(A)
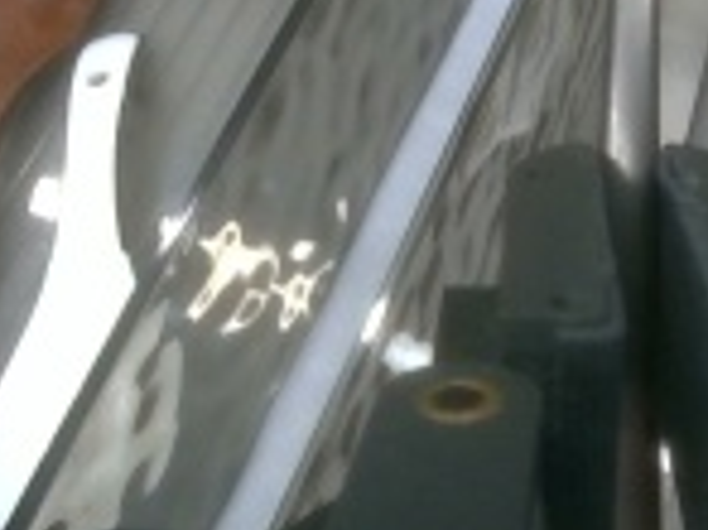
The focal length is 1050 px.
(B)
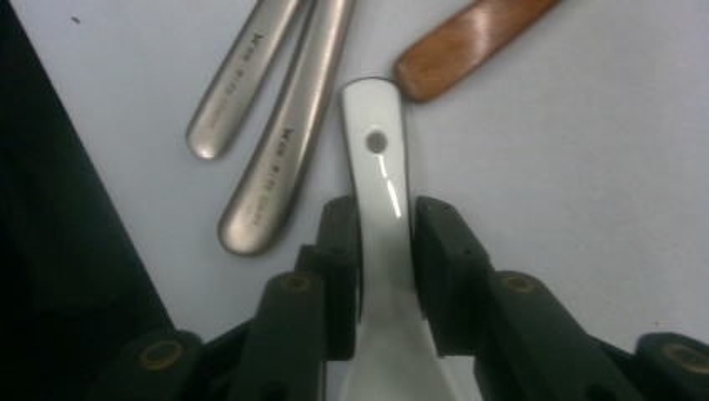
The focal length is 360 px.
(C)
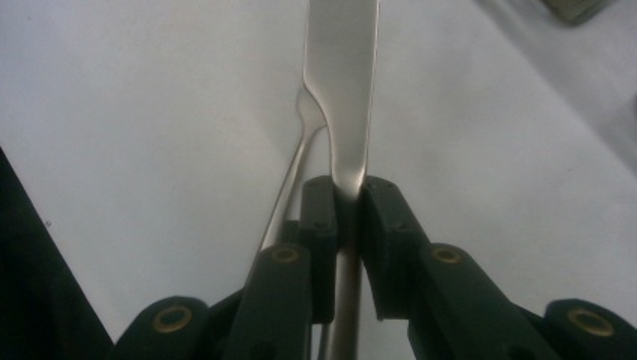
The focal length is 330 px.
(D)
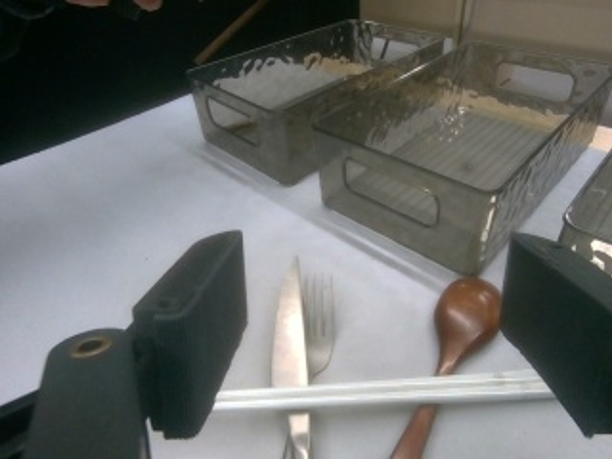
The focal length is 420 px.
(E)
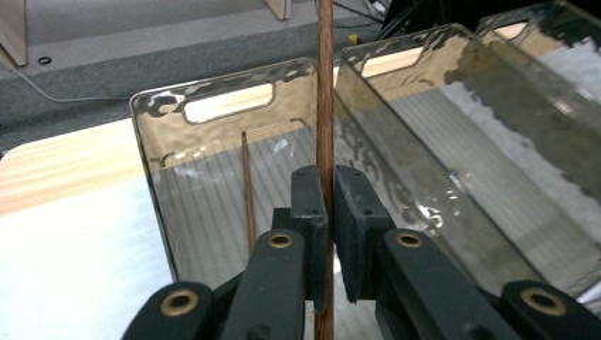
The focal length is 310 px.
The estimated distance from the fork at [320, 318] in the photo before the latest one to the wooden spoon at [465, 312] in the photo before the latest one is 0.093m.
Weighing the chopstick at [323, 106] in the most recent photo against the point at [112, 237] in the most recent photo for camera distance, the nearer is the chopstick at [323, 106] in the most recent photo.
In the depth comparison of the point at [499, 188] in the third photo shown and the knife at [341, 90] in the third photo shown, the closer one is the knife at [341, 90] in the third photo shown.
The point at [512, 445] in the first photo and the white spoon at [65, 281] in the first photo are 0.208m apart.
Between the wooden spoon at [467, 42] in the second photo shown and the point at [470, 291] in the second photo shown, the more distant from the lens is the wooden spoon at [467, 42] in the second photo shown.
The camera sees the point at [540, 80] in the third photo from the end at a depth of 0.156m.
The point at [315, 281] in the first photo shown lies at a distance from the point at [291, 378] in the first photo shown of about 0.024m.
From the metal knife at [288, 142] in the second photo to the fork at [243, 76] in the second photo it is 0.023m.
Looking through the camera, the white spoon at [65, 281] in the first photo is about 0.259m away.
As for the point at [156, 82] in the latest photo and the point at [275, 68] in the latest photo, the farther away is the point at [156, 82] in the latest photo.
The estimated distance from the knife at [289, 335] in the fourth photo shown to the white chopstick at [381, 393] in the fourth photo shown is 0.063m.
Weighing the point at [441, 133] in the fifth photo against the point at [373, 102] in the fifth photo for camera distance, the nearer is the point at [373, 102] in the fifth photo.
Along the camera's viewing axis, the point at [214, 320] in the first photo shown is 0.208m out.
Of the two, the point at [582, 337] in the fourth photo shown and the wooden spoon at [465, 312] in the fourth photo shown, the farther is the wooden spoon at [465, 312] in the fourth photo shown.
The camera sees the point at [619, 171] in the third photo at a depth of 0.148m.
